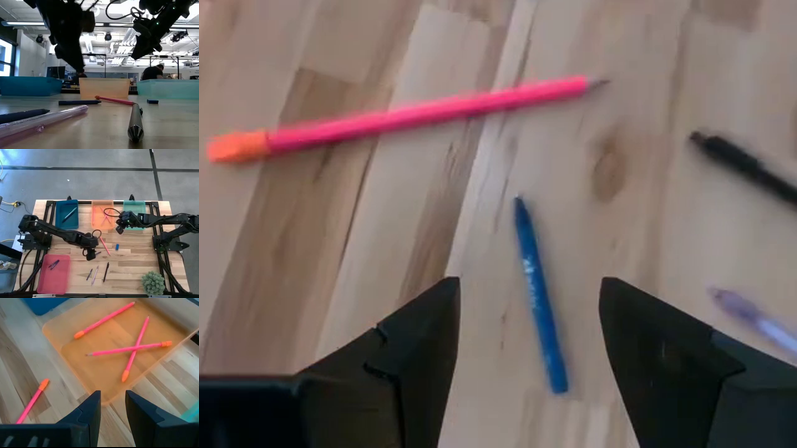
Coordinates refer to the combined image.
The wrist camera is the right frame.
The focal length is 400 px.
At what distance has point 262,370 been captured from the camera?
16.3 centimetres

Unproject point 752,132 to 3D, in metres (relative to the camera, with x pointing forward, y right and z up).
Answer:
(0.213, 0.136, 0.049)

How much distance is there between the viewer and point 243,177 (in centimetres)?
17.3

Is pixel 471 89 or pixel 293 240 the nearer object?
pixel 293 240

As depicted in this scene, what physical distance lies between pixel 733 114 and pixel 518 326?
0.524ft

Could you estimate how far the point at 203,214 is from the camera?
16.9 cm

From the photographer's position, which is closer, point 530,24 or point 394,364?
point 394,364

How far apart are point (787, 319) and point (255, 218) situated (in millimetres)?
256

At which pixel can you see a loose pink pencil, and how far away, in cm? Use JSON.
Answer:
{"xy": [399, 119], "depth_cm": 18.2}

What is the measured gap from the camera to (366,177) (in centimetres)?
18.1

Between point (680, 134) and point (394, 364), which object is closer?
point (394, 364)

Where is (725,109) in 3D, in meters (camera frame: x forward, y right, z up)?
(0.213, 0.121, 0.061)

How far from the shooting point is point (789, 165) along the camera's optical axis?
214 millimetres

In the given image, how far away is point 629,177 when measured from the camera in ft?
0.653

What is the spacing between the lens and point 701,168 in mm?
206

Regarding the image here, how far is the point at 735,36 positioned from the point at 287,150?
9.39 inches

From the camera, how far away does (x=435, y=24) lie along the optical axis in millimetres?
197

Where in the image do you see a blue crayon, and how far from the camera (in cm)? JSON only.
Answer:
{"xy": [540, 295], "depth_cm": 17.9}

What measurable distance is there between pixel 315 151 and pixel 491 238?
87 mm
